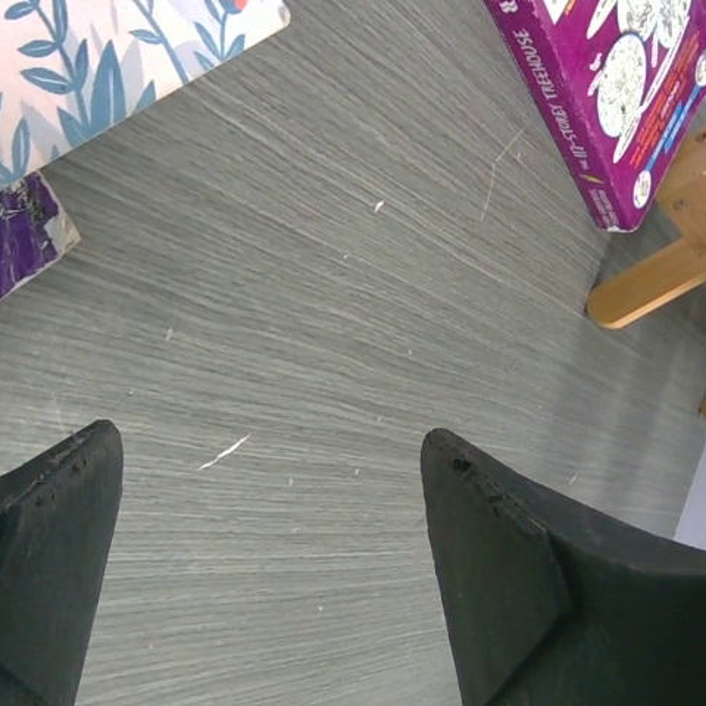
Tell me whether the jaws would still fall short of the purple book seen at (624, 59) once pushed 23 inches along their axis. Write 1 for yes and 0 for no.
0
If I wanted my jaws lined up with the purple book seen at (624, 59), how far would I slide sideways, in inches? A rough figure will do.
7 to the right
